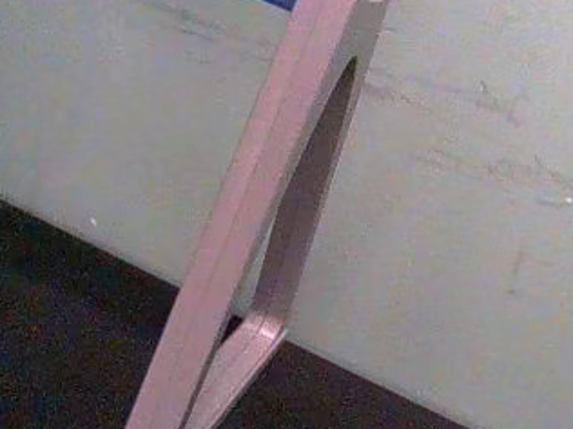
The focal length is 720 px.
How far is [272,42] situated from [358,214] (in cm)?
10.8

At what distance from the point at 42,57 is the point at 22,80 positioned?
0.022 m

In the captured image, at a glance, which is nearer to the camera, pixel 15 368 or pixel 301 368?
pixel 15 368

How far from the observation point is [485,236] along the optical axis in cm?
39.5

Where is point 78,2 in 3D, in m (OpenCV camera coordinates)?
(-0.122, -0.125, 0.438)

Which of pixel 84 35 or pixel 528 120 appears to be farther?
pixel 84 35

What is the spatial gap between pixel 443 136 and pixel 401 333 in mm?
122

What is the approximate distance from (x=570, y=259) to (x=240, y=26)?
0.738ft

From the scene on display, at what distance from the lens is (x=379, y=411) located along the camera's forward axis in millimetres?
405

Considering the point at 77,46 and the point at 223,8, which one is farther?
the point at 77,46

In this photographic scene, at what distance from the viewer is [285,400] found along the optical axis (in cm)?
38.8

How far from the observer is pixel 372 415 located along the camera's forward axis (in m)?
0.400

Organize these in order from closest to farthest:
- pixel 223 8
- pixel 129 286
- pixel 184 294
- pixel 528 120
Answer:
pixel 184 294 < pixel 528 120 < pixel 223 8 < pixel 129 286

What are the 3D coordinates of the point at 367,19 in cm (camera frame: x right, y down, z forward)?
(3.2, -7.5, 28.1)

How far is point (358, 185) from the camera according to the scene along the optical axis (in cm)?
40.9

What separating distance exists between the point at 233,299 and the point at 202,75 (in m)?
0.189

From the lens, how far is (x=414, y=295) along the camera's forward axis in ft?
1.367

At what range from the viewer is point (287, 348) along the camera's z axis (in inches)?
17.09

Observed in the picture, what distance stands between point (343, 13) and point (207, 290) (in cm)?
11.4

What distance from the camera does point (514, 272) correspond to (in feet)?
1.295

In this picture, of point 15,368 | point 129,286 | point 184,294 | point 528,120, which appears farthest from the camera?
point 129,286

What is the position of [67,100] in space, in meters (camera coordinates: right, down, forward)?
(-0.136, -0.070, 0.458)

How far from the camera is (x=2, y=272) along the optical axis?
41.4 cm
